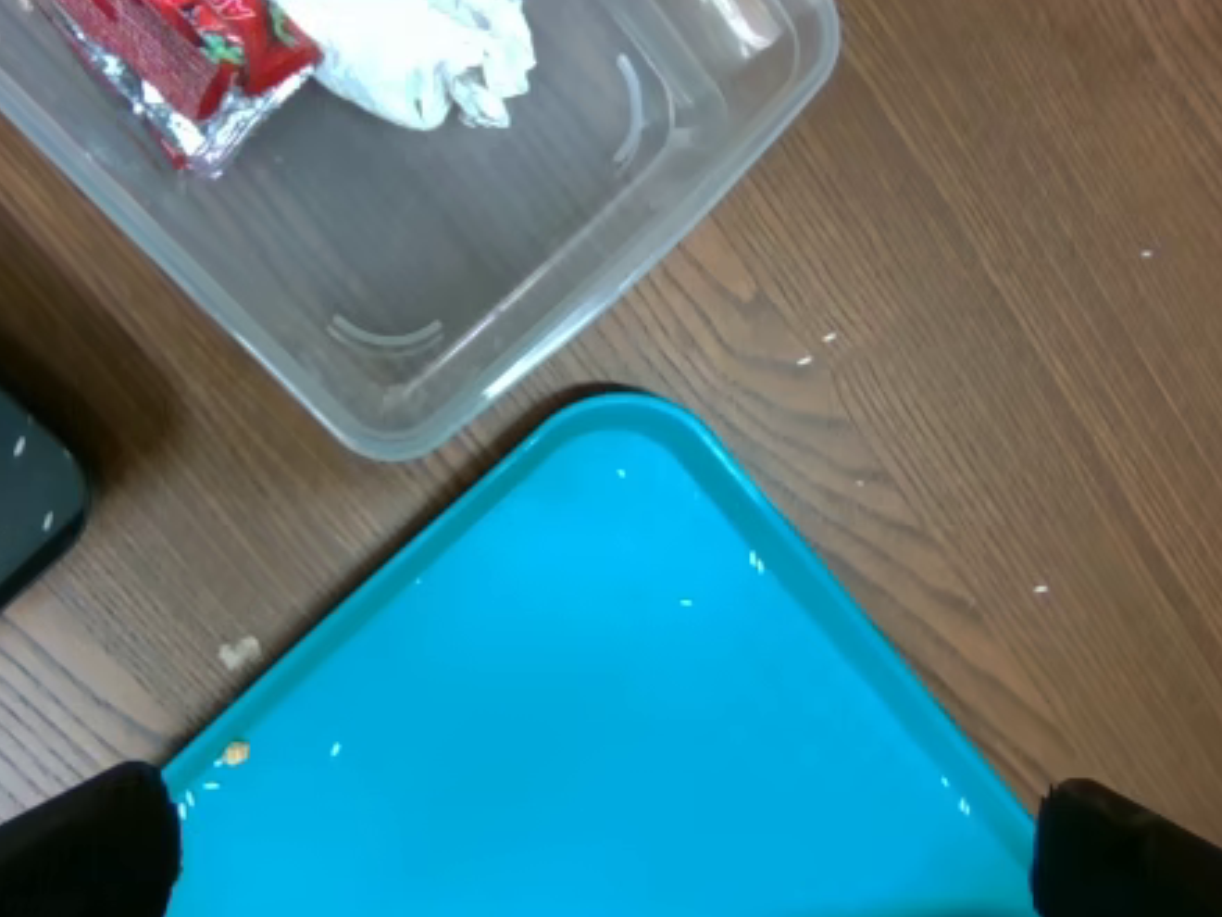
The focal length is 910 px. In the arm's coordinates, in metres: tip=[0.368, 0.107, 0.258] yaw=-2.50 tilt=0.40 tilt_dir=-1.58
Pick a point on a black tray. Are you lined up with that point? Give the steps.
Black tray: pixel (15, 493)
Where the gripper would land: (434, 491)
Gap right in the picture ≈ -0.139 m
Gap up in the picture ≈ 0.004 m
Picture right, in the arm's axes = (cos(yaw), sin(yaw)) = (cos(-2.50), sin(-2.50)) = (-0.801, -0.598)
Picture up, in the arm's axes = (-sin(yaw), cos(yaw)) = (0.598, -0.801)
Move = gap right × picture right + gap up × picture up = -0.139 × (-0.801, -0.598) + 0.004 × (0.598, -0.801) = (0.114, 0.080) m
Target = tip + move = (0.368, 0.107) + (0.114, 0.080) = (0.482, 0.187) m
Length of the move = √(0.114² + 0.080²) = 0.139 m
Lined up (within 0.02 m)? 0.139 ≥ 0.02, so no
